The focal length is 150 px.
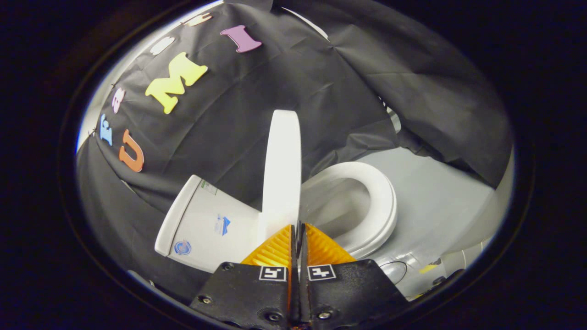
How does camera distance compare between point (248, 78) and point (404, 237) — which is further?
point (248, 78)

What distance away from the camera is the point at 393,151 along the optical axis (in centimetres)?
88.1

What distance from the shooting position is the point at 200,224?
0.336 meters

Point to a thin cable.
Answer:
(406,269)

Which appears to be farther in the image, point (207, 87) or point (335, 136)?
point (335, 136)

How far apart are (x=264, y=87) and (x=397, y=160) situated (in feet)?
3.187

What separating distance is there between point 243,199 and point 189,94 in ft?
3.271

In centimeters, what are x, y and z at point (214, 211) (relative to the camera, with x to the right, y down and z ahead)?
(-28.6, 17.5, 43.0)

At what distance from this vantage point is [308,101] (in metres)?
0.835

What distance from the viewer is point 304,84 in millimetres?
762

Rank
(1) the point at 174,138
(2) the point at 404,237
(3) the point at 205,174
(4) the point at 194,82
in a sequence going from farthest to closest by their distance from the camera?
(3) the point at 205,174, (1) the point at 174,138, (4) the point at 194,82, (2) the point at 404,237

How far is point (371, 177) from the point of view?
405mm

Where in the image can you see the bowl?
(335, 209)

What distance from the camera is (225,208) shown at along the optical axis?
0.485 metres

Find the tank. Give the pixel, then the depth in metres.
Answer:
[206,224], 0.357 metres

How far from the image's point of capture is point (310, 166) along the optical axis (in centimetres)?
115.1

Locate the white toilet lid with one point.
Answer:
(282, 169)

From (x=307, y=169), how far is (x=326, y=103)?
1.922ft

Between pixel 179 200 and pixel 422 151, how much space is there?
1.179m

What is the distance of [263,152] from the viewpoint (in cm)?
97.4

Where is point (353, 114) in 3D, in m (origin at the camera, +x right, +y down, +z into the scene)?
(0.374, -0.406, 0.887)

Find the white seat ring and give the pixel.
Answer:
[379,206]
